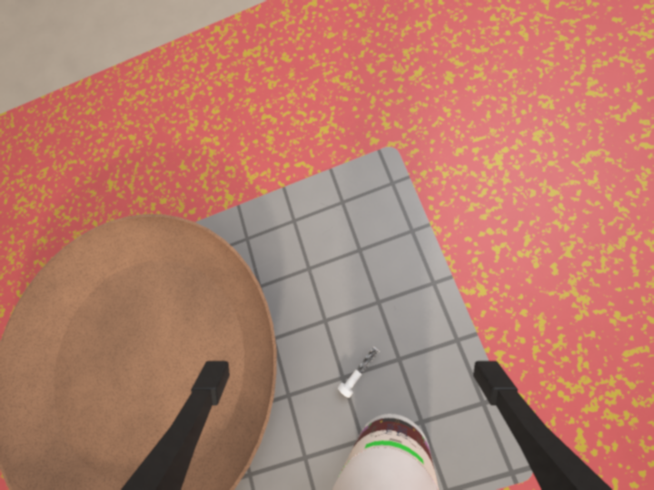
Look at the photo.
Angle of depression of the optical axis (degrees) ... 72°
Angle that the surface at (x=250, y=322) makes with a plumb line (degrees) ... 59°
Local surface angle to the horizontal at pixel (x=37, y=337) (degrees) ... 33°
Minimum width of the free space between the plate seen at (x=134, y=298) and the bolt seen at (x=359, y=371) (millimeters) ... 48mm
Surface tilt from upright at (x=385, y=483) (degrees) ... 24°
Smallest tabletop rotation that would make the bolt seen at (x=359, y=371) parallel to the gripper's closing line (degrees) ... 51°
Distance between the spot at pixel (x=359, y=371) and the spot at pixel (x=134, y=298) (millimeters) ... 212mm
